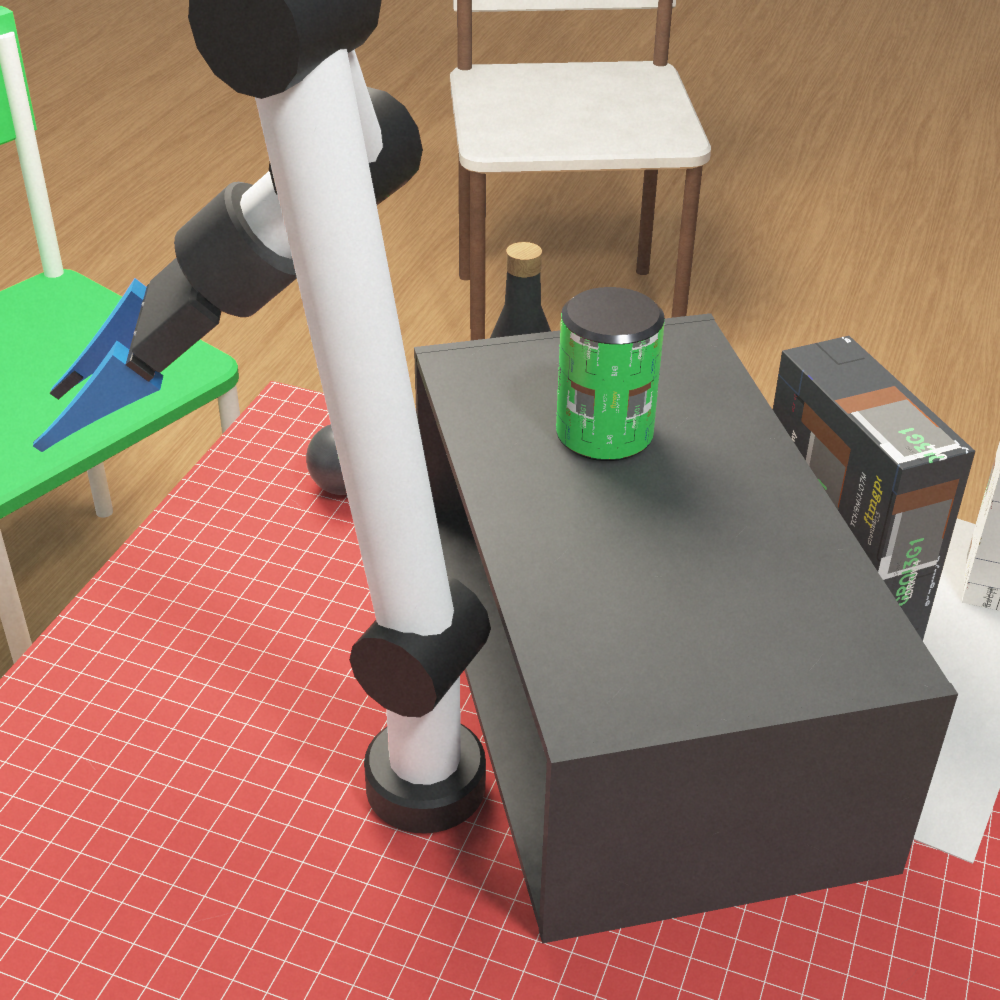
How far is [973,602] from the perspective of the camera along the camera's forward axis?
3.933 ft

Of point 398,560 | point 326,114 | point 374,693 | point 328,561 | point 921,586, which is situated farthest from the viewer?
point 328,561

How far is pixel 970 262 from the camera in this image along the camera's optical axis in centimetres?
309.1

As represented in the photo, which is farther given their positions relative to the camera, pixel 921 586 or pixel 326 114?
pixel 921 586

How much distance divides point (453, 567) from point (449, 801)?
27.2 cm

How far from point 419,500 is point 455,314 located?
2071mm

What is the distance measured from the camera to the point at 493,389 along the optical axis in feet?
3.699

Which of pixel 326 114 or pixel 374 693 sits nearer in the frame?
pixel 326 114

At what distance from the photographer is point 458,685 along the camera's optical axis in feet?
3.178

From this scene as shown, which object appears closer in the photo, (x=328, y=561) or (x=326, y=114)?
(x=326, y=114)

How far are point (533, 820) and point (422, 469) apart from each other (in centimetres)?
29.6

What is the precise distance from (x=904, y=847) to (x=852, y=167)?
2753 millimetres

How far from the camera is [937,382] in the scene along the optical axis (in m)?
2.727

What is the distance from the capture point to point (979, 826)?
40.16 inches

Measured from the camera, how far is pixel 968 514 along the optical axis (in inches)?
95.12

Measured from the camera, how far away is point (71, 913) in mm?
957

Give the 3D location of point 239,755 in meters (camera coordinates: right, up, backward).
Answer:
(-0.196, -0.192, -1.066)

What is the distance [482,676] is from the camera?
111.9 cm

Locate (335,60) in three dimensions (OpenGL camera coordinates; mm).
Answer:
(-83, 222, -715)

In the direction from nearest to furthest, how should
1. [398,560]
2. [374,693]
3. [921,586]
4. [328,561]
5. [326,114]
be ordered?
[326,114] < [398,560] < [374,693] < [921,586] < [328,561]

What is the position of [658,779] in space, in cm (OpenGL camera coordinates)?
(9.6, -17.0, -86.1)

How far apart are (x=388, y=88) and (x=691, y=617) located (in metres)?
3.122

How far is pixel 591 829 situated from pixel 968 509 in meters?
1.730
